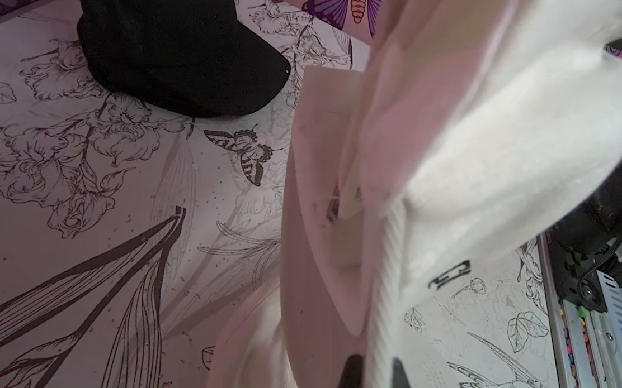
[request] I want to know how far the spot at (x=251, y=22) is from the camera. I need it in centimeters. Return JSON.
[reply] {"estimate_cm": 61.5}
[request] For this photo, is the spot at (x=116, y=326) or the spot at (x=130, y=86) closer to the camera? Return JSON.
[reply] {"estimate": "spot at (x=116, y=326)"}
[request] is the spot at (x=570, y=331) further away than 90 cm from cam
Return JSON.
[reply] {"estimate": false}
[request] How far does the camera sit from the spot at (x=529, y=153), in centimeters? Return JSON.
[reply] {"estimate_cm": 6.0}
[request] What's the z-distance of the spot at (x=260, y=181) from the camera, in centimeters? Return JSON.
[reply] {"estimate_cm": 43.6}
[request] How far are the spot at (x=116, y=326) and the spot at (x=570, y=331) from each other, in centimeters? Return JSON.
[reply] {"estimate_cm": 47.3}
[request] From the camera, how far is the spot at (x=276, y=364), in centimeters? Return JSON.
[reply] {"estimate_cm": 24.0}
